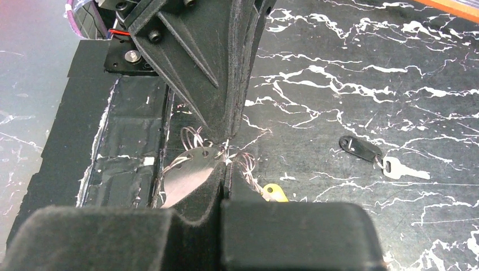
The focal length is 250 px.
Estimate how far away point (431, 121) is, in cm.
30.3
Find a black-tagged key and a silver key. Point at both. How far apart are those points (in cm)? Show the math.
Black-tagged key: at (358, 147), depth ≈ 27.9 cm
Silver key: at (400, 170), depth ≈ 26.9 cm
Gap in the image plane ≈ 5.0 cm
Depth gap = 27.9 - 26.9 = 1.0 cm
Distance = √(gap in the image plane² + depth gap²) = √(5.0² + 1.0²) = 5.1 cm
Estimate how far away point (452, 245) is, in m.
0.239
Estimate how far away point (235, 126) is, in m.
0.154
